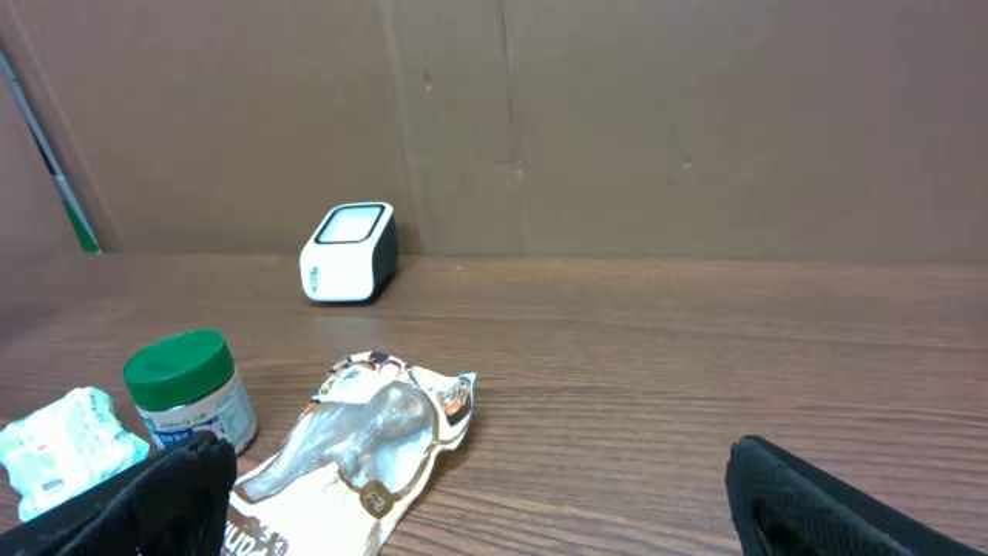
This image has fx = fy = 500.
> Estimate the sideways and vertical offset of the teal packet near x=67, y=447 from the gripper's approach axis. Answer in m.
It's 0.321 m to the left and 0.202 m down in the gripper's frame.
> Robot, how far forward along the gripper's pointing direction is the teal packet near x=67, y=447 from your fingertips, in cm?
The teal packet near x=67, y=447 is 21.3 cm ahead.
